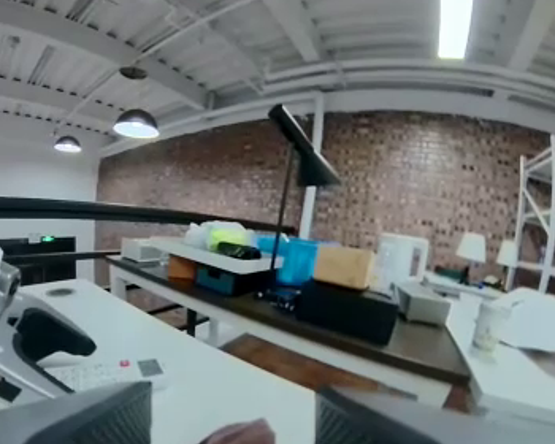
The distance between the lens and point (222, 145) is 3535 millimeters.
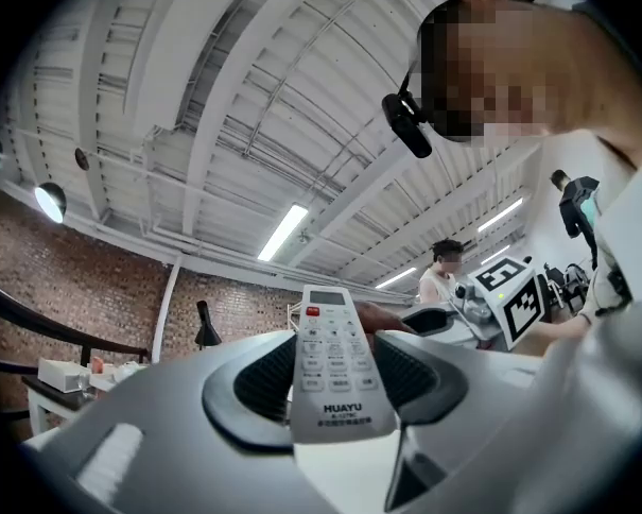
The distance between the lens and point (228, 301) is 2585 millimeters.
